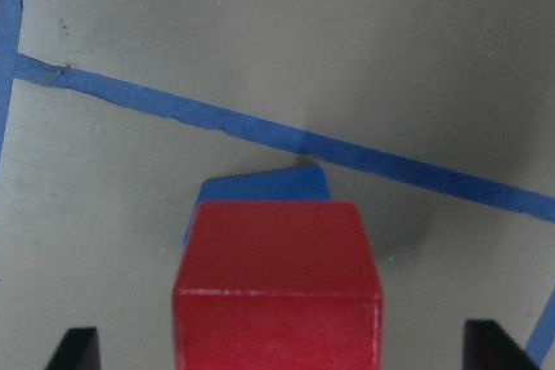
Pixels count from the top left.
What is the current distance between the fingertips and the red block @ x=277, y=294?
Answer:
Approximately 32mm
